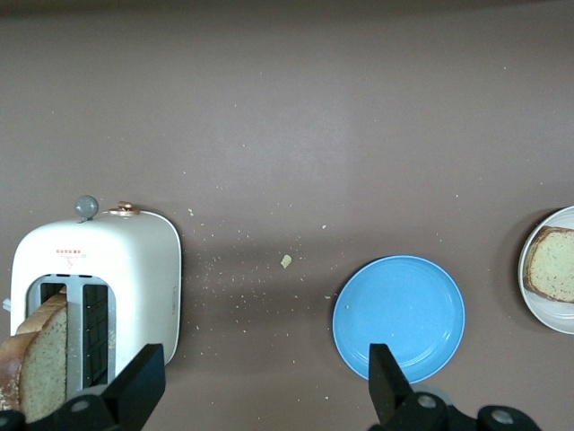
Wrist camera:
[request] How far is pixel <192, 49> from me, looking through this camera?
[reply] about 0.483 m
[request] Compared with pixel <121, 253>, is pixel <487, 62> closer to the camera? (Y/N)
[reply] N
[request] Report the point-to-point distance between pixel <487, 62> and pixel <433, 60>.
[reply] about 0.081 m
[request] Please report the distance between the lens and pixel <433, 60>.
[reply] about 0.500 m
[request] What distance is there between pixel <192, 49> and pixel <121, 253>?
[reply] about 0.305 m
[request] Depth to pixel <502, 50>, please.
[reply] about 0.503 m
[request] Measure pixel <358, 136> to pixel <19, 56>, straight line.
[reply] about 0.483 m
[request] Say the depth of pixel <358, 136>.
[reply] about 0.505 m
